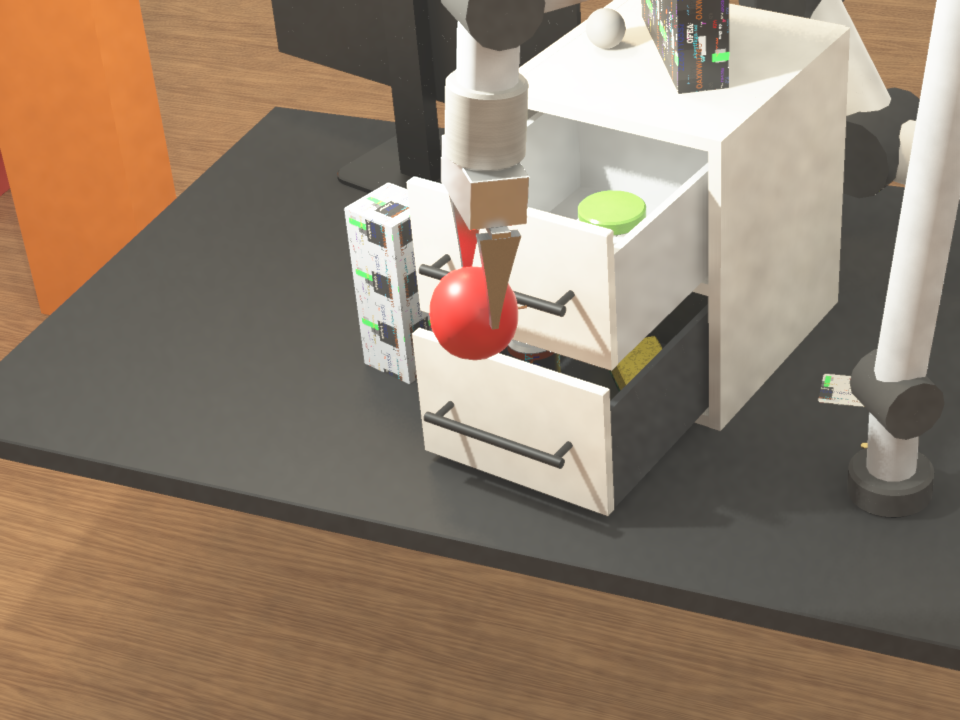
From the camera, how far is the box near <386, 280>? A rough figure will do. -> 7 feet
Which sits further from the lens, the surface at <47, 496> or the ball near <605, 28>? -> The surface at <47, 496>
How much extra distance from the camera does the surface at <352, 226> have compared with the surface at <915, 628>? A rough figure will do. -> 1 foot
